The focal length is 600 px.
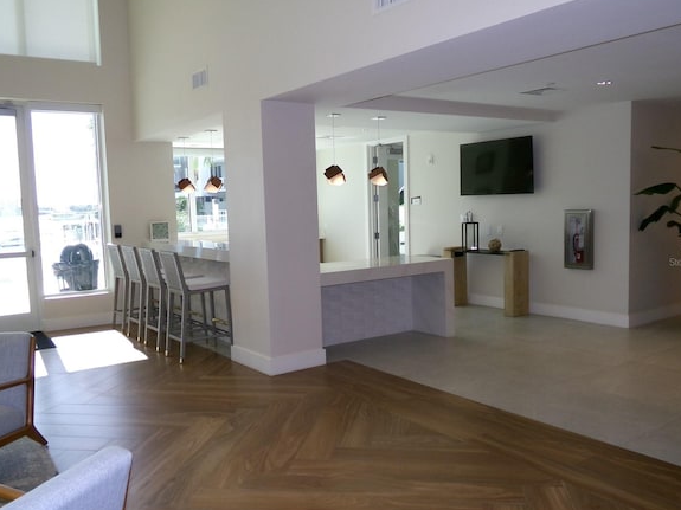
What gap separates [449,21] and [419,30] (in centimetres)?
22

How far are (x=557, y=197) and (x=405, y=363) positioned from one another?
321cm

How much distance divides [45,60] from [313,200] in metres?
4.16

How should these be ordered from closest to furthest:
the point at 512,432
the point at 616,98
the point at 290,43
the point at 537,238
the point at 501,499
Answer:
the point at 501,499 → the point at 512,432 → the point at 290,43 → the point at 616,98 → the point at 537,238

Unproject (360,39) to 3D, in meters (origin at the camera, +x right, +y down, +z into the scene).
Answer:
(0.12, -1.34, 3.73)

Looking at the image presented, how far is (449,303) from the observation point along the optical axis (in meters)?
6.24

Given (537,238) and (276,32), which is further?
(537,238)

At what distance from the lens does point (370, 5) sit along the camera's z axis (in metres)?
3.65

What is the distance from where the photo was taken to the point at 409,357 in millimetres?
5461

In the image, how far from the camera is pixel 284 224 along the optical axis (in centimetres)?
501

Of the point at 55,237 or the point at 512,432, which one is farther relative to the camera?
the point at 55,237

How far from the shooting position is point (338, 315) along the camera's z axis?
19.9 feet

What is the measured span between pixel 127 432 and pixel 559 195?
5.48 metres

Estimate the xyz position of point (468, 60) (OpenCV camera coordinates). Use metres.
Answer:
(0.78, -1.18, 3.66)

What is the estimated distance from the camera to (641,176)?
21.5 feet

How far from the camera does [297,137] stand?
5043mm

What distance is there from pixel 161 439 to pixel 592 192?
5.36 meters

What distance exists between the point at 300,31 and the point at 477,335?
142 inches

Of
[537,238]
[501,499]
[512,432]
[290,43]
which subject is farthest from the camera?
[537,238]

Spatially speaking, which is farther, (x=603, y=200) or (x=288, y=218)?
(x=603, y=200)

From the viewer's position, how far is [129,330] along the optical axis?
23.0ft

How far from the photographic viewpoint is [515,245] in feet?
25.2

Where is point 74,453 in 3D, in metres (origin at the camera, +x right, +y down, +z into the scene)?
(-1.59, 1.19, 3.55)
